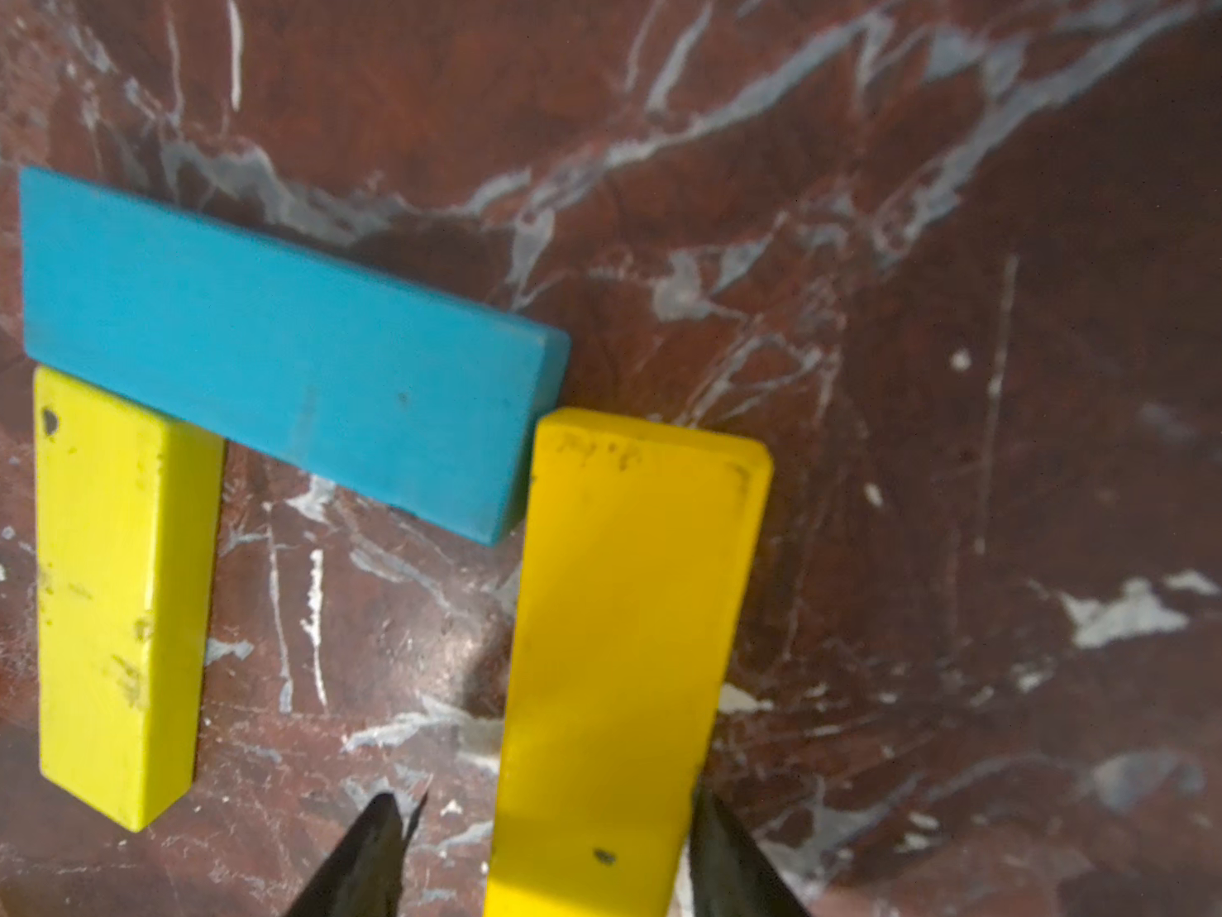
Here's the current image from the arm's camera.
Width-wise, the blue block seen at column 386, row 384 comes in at 2.9 cm.
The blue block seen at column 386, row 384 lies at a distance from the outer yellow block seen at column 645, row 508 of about 3.9 cm.
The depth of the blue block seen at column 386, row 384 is 7.9 cm.
